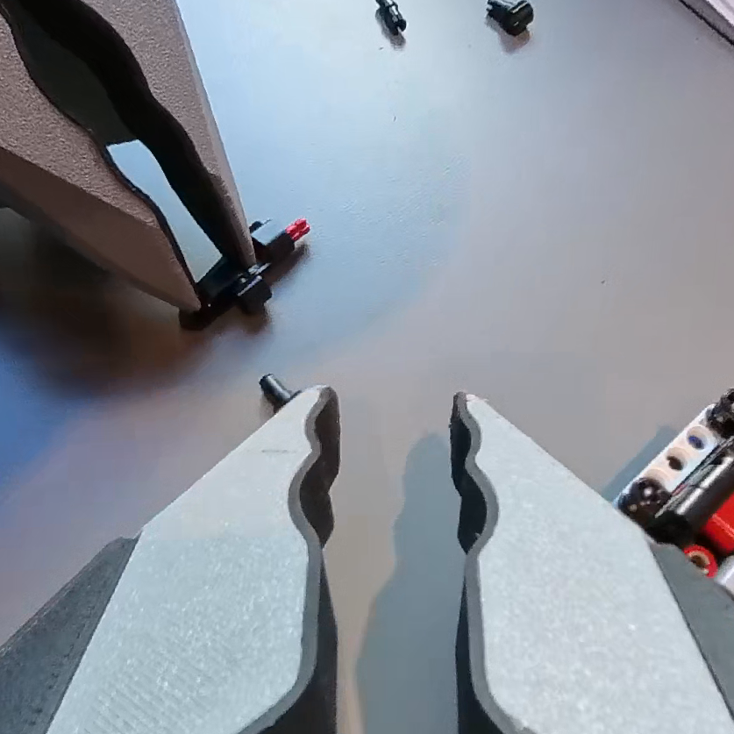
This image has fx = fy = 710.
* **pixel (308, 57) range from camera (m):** 0.249
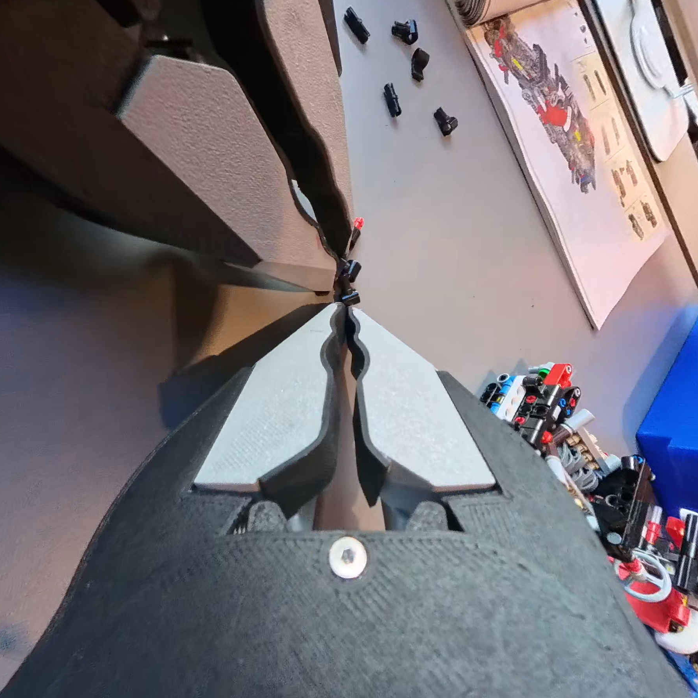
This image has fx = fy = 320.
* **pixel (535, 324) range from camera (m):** 0.229
